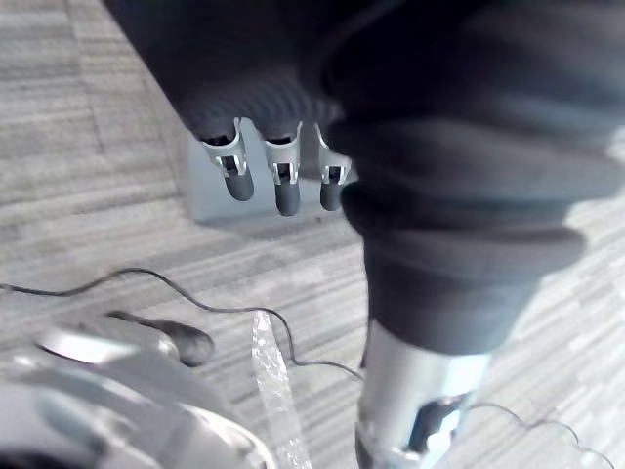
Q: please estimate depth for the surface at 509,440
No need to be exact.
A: 89 cm
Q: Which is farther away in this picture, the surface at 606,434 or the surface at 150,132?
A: The surface at 606,434
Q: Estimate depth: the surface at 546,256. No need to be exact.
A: 6 cm
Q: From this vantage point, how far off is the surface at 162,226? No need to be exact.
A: 54 cm
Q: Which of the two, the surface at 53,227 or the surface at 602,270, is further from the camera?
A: The surface at 602,270
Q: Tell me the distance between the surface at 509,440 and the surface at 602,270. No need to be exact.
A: 70 cm
